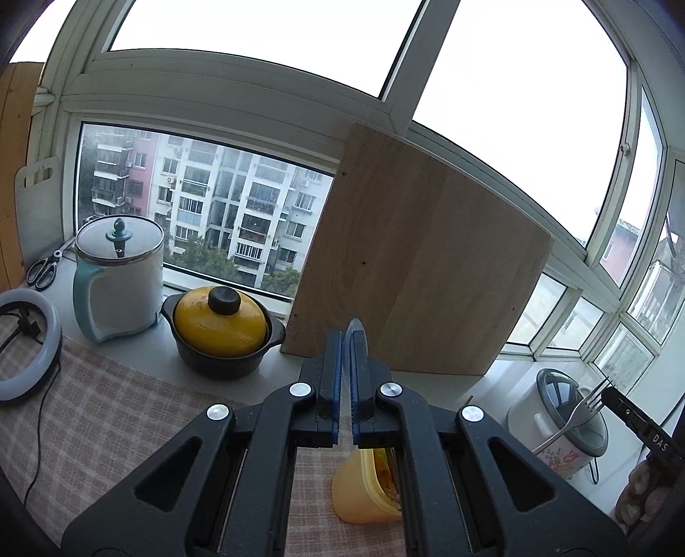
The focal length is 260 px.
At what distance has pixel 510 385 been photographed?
60.7 centimetres

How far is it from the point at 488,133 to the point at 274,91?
451 mm

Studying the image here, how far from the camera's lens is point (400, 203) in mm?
404

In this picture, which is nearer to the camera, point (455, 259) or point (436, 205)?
point (436, 205)

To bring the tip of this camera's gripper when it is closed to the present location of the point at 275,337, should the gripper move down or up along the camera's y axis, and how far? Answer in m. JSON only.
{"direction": "down", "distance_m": 0.067}

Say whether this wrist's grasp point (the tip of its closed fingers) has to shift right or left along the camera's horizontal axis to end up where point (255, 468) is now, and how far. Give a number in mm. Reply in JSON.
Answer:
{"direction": "left", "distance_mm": 20}

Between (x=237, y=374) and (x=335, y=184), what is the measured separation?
0.32 metres

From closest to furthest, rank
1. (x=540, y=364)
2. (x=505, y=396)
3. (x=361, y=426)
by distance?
(x=361, y=426) → (x=505, y=396) → (x=540, y=364)

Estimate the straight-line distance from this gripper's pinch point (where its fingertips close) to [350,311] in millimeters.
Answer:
330

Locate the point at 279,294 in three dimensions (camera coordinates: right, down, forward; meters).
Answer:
(-0.144, 0.055, 0.576)

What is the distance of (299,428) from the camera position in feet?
0.22

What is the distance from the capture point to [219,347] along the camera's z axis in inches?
12.48

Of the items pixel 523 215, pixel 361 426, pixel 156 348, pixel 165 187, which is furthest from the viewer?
pixel 523 215

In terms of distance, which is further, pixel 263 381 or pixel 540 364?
pixel 540 364

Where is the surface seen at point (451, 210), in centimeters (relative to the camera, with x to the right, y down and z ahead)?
(18.8, -10.5, 42.3)

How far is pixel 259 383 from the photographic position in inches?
15.01

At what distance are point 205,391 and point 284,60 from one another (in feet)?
1.77

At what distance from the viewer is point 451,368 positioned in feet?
1.88

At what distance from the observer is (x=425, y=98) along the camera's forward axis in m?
0.42

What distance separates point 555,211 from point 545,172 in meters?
0.14

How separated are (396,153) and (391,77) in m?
0.14

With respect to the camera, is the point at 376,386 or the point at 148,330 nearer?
the point at 376,386

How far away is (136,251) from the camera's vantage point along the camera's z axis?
11.83 inches

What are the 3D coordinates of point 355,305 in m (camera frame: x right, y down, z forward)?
(0.020, 0.060, 0.455)

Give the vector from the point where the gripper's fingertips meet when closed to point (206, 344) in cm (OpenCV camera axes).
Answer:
(-18.4, 6.5, 18.1)

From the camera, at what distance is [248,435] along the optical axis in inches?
2.49

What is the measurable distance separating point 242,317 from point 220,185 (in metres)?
0.26
